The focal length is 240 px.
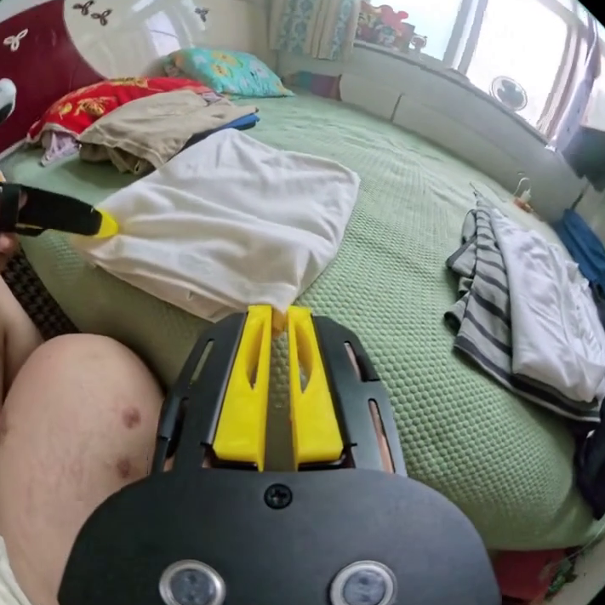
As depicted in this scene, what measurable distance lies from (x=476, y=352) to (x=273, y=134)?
0.51 meters

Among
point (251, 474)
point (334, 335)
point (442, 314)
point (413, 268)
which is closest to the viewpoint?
point (251, 474)

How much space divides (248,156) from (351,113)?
3.192 feet

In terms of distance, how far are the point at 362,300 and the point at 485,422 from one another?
6.15 inches

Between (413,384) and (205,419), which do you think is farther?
(413,384)

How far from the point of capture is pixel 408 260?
262 millimetres

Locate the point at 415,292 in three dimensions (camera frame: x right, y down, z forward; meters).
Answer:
(0.118, -0.012, 0.234)

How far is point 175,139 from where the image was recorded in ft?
0.89

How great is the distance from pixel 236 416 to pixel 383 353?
0.456ft

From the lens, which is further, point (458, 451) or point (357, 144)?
point (357, 144)

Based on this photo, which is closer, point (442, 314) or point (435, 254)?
point (442, 314)

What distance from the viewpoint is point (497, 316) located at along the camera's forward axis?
21.0cm

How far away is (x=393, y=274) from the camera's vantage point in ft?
0.80

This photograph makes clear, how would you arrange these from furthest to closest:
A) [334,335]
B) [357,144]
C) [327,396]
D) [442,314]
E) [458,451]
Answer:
[357,144] → [442,314] → [458,451] → [334,335] → [327,396]

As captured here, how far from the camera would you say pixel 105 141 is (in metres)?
0.24

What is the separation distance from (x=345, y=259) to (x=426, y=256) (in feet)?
0.40

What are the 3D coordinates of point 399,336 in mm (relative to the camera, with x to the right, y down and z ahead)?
(82, 28, 190)

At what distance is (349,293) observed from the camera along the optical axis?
20.5cm

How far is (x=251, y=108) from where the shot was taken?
1.415 feet

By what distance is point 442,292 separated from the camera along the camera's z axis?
0.25 meters

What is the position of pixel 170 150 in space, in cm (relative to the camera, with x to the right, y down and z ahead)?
(-18.6, -22.3, 27.1)

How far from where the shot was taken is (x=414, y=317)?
20.6 cm

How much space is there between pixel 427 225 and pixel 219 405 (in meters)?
0.37
